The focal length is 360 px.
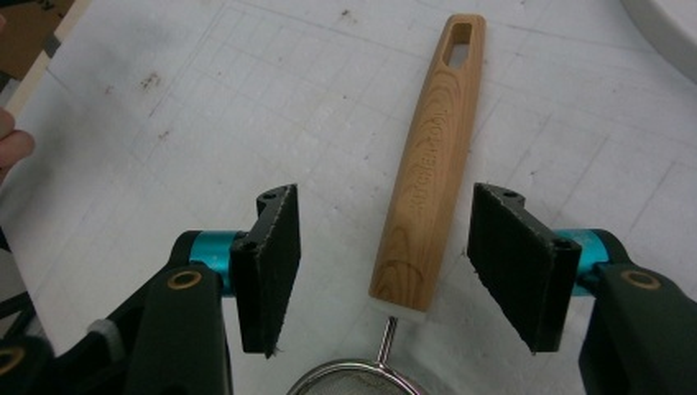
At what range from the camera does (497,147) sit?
135 millimetres

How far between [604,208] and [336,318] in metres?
0.102

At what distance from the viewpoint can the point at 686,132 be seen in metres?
0.111

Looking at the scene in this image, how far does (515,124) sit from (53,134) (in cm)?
35.5

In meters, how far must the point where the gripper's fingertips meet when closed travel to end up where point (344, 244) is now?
0.043

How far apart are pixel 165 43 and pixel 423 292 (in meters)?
0.262

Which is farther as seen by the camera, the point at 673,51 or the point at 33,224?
the point at 33,224

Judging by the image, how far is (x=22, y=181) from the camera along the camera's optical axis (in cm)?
30.0

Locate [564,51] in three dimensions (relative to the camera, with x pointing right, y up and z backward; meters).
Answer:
(0.082, 0.055, -0.135)

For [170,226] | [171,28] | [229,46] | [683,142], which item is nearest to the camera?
[683,142]

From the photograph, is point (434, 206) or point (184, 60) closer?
point (434, 206)

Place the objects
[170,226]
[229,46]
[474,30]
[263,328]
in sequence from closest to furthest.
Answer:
[263,328] < [474,30] < [170,226] < [229,46]

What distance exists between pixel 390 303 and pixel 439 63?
9.3cm

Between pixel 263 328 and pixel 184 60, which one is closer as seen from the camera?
pixel 263 328

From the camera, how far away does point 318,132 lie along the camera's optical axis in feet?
0.575

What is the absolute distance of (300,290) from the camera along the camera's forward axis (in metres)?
0.154

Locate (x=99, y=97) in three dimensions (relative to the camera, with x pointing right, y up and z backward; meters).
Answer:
(-0.199, 0.079, -0.284)

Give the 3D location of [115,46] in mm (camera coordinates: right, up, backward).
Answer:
(-195, 126, -297)

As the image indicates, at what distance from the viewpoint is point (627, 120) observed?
0.119m

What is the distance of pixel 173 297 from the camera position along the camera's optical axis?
6.0 cm

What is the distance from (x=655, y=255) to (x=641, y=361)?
0.078 meters

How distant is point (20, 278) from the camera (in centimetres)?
26.7

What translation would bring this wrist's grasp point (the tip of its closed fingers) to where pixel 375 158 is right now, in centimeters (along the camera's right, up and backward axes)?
(0.3, 2.3, -4.5)

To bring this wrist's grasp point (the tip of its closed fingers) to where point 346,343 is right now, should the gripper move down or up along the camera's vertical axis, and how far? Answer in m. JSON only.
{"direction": "down", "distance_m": 0.050}

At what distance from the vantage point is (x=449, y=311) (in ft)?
0.412

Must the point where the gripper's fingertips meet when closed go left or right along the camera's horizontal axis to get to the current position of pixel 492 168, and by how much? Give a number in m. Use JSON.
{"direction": "right", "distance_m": 0.045}

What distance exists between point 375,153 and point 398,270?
0.192 ft
